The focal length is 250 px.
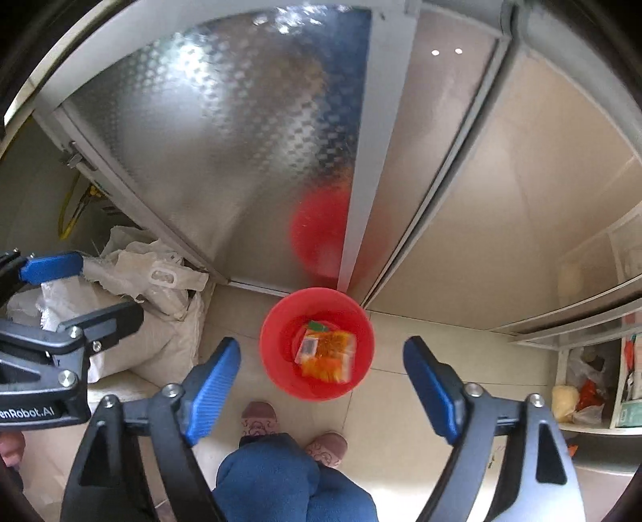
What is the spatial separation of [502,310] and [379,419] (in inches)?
16.46

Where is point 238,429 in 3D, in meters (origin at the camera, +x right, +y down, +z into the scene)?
(-0.234, 0.434, 0.551)

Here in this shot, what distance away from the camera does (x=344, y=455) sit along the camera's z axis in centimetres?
48.8

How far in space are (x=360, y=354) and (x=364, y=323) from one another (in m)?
0.07

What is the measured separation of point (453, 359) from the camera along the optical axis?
602 millimetres

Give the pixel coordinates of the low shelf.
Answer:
[594,425]

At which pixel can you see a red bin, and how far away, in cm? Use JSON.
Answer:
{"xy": [281, 374], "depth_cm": 44.4}

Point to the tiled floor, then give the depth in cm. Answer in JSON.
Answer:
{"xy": [401, 401], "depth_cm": 57.9}

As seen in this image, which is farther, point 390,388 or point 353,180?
point 390,388

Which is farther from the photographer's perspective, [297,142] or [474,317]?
[474,317]

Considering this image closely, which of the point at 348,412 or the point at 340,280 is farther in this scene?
the point at 348,412

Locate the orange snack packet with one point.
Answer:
[329,355]

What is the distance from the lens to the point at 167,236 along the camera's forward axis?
35.4cm

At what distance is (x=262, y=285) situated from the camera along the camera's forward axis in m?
0.59

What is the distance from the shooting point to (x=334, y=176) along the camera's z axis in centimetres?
17.3

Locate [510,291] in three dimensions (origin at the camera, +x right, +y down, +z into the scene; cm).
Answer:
(29.2, 2.8, 30.0)

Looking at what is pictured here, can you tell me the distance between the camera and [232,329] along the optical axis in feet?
2.10

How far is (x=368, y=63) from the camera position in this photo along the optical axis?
0.08 metres

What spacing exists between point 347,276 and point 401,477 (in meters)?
0.63

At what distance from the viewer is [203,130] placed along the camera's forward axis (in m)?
0.14

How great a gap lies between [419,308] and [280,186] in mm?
425
